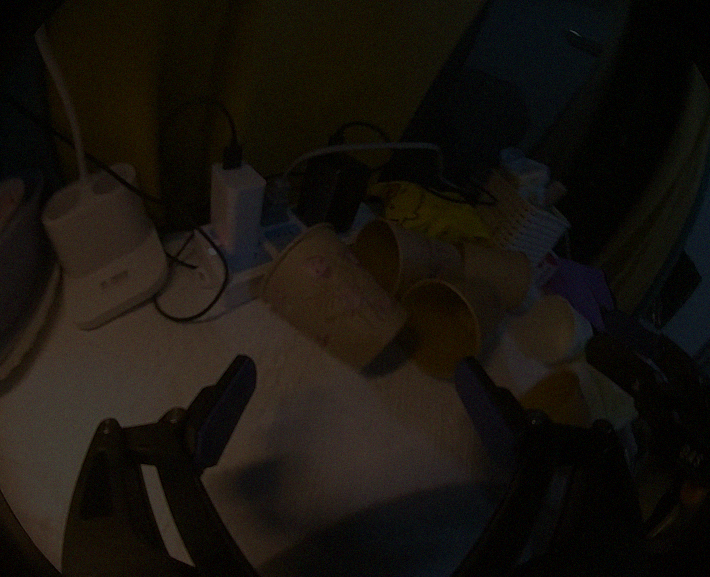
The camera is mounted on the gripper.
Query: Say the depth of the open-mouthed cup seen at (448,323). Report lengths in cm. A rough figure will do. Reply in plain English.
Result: As far as I can tell, the open-mouthed cup seen at (448,323) is 23 centimeters from the camera.
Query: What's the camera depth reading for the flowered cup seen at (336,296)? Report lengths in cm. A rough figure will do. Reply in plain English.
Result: The distance between the lens and the flowered cup seen at (336,296) is 16 centimeters.
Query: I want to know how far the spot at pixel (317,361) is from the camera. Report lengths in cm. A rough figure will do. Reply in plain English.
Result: The camera's distance to the spot at pixel (317,361) comes out to 18 centimeters.
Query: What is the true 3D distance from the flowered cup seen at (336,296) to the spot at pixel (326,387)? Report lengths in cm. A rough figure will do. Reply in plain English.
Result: Measured point to point, the flowered cup seen at (336,296) and the spot at pixel (326,387) are 6 centimeters apart.
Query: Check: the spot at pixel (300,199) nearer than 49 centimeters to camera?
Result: yes
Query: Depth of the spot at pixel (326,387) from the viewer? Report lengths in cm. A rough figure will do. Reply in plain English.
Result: Looking through the camera, the spot at pixel (326,387) is about 17 centimeters away.
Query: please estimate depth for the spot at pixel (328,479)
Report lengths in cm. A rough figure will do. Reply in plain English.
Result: The distance between the lens and the spot at pixel (328,479) is 13 centimeters.
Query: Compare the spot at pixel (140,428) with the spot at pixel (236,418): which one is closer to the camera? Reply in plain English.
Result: For the spot at pixel (140,428) versus the spot at pixel (236,418), closer to the camera is the spot at pixel (140,428).
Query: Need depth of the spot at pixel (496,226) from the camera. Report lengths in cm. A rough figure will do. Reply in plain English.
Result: The spot at pixel (496,226) sits 30 centimeters from the camera.
